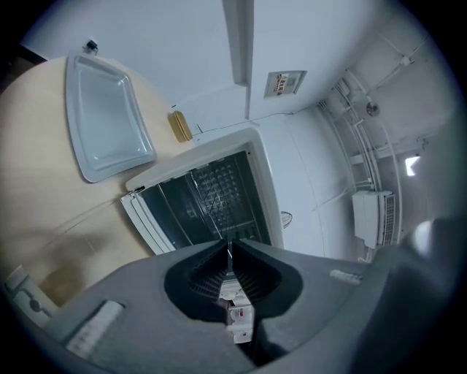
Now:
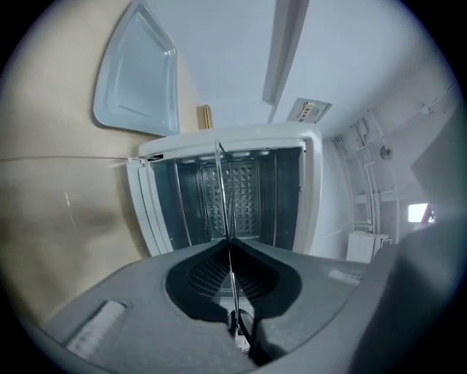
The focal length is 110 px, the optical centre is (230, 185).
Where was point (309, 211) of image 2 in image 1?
[267, 200]
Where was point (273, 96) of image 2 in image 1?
[244, 78]
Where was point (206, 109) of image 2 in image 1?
[177, 116]
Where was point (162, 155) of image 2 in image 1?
[144, 186]
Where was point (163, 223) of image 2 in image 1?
[163, 232]
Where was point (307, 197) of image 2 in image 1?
[262, 190]
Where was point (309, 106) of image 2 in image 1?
[284, 77]
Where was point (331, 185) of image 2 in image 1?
[324, 151]
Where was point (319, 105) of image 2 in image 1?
[293, 74]
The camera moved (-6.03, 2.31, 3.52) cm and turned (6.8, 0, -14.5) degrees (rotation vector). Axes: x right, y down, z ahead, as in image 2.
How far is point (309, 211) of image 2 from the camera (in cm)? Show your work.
In image 1: (267, 200)
Lens distortion: too large to triangulate
Estimated depth ≈ 13.2 cm
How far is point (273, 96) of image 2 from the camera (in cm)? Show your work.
In image 1: (244, 78)
Lens distortion: too large to triangulate
Estimated depth ≈ 110.0 cm
